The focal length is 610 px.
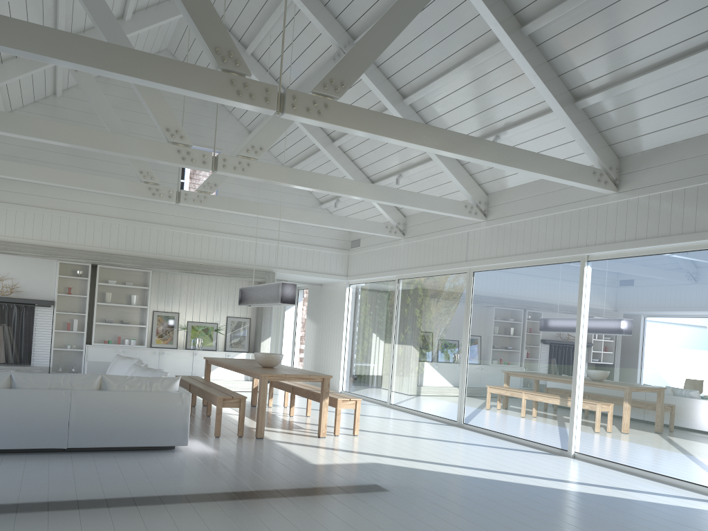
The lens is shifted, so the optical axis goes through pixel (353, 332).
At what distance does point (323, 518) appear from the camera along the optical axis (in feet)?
13.7

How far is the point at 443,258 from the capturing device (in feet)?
32.4

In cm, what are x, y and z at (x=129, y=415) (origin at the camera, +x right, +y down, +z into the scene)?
(-214, 80, 581)

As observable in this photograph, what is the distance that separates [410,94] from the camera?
816 centimetres

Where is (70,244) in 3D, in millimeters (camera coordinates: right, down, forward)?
(-4961, -1538, 10653)

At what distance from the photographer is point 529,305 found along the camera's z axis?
26.5ft

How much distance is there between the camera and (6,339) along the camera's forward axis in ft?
35.0

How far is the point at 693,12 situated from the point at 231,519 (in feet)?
17.9

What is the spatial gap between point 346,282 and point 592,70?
759 cm

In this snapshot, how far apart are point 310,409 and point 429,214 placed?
387cm

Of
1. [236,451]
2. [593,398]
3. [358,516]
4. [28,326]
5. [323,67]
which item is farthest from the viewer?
[28,326]

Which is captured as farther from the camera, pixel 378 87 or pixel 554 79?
pixel 378 87

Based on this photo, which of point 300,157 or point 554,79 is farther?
point 300,157

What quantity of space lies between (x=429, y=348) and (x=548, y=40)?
513cm

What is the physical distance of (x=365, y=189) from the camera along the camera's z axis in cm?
804

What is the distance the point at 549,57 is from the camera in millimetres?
6341

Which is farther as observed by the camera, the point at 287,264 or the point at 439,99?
the point at 287,264

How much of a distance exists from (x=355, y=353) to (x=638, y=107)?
7593mm

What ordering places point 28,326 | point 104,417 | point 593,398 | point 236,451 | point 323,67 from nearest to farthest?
point 104,417 < point 236,451 < point 593,398 < point 323,67 < point 28,326

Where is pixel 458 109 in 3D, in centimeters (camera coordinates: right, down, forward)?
(135, -286, 783)

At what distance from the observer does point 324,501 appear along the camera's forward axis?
4.61 m

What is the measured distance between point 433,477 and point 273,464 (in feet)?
4.95

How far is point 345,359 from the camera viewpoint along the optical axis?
13056 mm
